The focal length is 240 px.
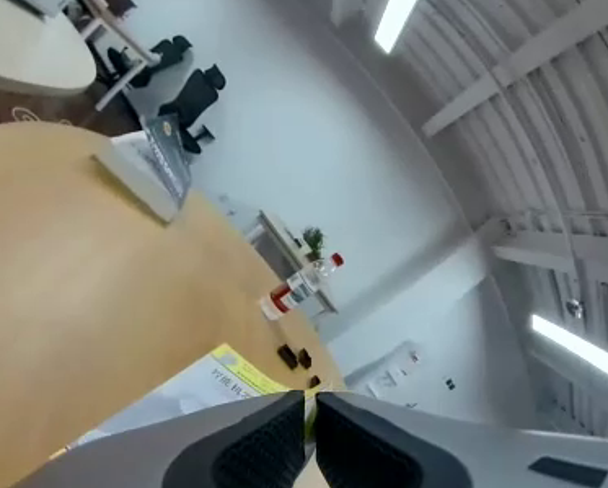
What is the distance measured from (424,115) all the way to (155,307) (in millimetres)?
3234

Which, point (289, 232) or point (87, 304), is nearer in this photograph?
point (87, 304)

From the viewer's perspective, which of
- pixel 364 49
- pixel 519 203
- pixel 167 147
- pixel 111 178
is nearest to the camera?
pixel 111 178

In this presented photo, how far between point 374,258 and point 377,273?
18.5 cm

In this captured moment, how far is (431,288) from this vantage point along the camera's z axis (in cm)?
262.5

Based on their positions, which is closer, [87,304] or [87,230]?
[87,304]

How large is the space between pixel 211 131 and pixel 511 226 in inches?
147.87

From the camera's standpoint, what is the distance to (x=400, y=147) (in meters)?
2.679

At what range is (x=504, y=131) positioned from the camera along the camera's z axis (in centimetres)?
187.1

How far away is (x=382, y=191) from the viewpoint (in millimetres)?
2739

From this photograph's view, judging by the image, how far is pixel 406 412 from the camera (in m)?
0.075

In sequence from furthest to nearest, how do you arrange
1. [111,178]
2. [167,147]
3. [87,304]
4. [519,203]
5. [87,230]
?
[519,203]
[167,147]
[111,178]
[87,230]
[87,304]

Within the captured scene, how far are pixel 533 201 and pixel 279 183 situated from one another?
2736 millimetres

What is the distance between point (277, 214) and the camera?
279.1cm

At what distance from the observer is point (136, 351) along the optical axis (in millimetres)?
208

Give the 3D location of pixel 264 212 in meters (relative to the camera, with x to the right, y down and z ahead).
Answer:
(-0.297, -0.238, 1.863)

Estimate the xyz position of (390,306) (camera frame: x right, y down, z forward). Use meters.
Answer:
(0.986, 0.696, 2.644)

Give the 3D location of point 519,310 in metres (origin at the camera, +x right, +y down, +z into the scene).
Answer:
(3.104, 0.890, 2.771)

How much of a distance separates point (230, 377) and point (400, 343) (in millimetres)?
2966

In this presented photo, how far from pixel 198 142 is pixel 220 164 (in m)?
0.392

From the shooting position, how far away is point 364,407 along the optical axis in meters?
0.083

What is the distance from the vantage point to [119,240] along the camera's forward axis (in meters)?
0.293

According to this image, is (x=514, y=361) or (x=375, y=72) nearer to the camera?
(x=375, y=72)
